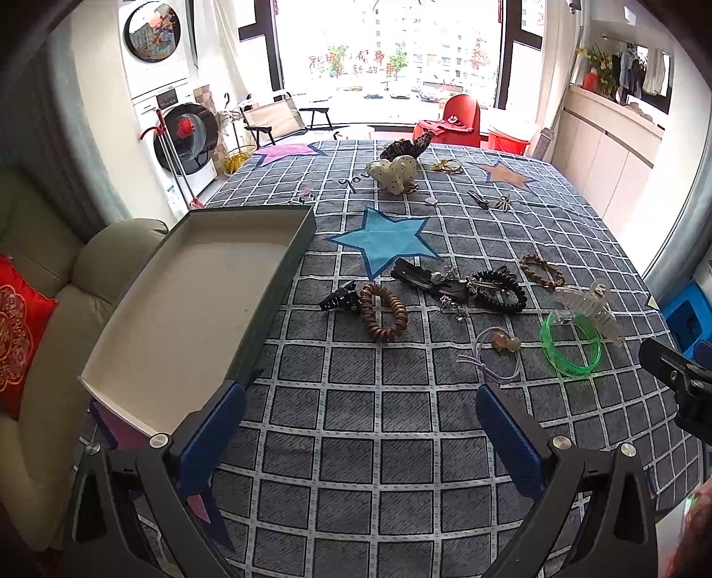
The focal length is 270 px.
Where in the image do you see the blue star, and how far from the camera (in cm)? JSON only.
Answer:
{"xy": [382, 240], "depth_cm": 32.2}

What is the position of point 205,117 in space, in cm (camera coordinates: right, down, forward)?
(-101.1, -123.5, 129.2)

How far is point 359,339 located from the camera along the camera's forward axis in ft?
0.784

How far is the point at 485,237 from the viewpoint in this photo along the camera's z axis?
12.73 inches

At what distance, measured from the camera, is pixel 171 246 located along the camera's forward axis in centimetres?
32.0

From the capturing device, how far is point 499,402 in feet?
0.290

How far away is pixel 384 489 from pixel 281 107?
198.3 centimetres

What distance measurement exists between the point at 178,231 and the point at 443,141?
1611 millimetres

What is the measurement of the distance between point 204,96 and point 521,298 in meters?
2.257

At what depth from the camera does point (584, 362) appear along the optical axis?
205 millimetres

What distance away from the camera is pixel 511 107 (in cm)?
150.2

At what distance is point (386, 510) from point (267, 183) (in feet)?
1.649

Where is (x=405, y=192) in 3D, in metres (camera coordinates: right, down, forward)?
(0.071, -0.173, 0.394)

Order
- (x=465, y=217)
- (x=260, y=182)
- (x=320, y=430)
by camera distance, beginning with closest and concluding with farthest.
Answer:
(x=320, y=430) → (x=465, y=217) → (x=260, y=182)

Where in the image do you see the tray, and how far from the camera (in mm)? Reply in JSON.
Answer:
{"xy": [187, 311], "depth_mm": 263}

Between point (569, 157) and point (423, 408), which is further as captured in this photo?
point (569, 157)

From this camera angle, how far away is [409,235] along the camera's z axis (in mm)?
323

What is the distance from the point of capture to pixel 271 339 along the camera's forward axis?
24.2 centimetres

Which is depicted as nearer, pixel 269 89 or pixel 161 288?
pixel 161 288
